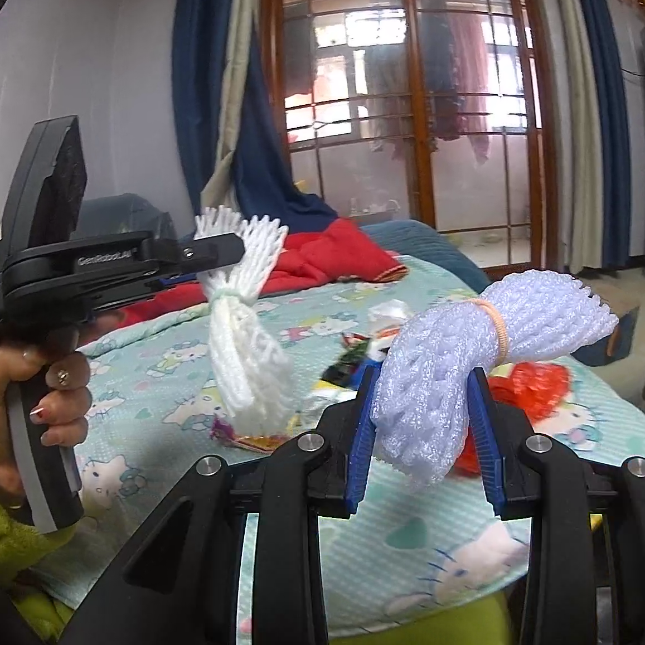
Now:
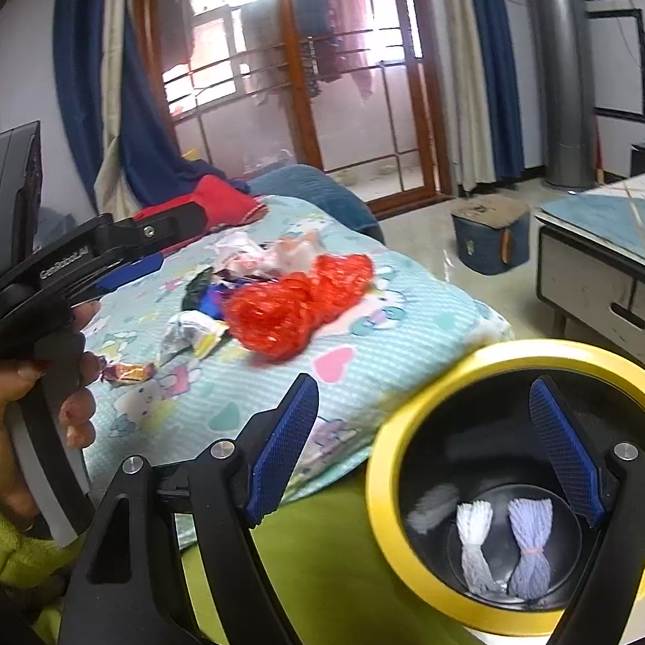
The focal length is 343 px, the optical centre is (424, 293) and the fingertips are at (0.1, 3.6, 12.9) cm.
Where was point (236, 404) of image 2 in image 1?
[422, 521]
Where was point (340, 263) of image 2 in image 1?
[540, 373]
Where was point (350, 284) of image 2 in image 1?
[547, 396]
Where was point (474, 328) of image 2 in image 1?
out of view
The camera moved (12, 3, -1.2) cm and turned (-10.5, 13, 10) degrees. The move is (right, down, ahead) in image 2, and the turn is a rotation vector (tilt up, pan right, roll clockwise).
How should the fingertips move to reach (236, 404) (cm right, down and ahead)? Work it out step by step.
In image 1: (422, 521)
Lens distortion: too large to triangulate
Depth by eye ≈ 22.6 cm
Right of the camera ≈ -14.5 cm
Down from the camera ≈ 8.5 cm
Offset = (right, down, depth) - fingertips = (-14.5, 8.5, 22.6) - (0.1, 3.6, 12.9) = (-14.6, 4.9, 9.7) cm
Would closing now pinch that exact spot? no
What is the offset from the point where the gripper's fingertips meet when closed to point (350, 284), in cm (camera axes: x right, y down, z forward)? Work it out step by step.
In image 1: (547, 396)
Lens distortion: too large to triangulate
Depth by eye ≈ 31.1 cm
Right of the camera = (x - centre x) · depth / focal length = (350 - 424) · 31.1 / 343 = -6.7 cm
Down from the camera = (y - centre y) · depth / focal length = (284 - 293) · 31.1 / 343 = -0.8 cm
Offset = (right, down, depth) - fingertips = (-6.7, -0.8, 31.1) - (0.1, 3.6, 12.9) = (-6.8, -4.4, 18.2) cm
Would closing now pinch that exact spot? no
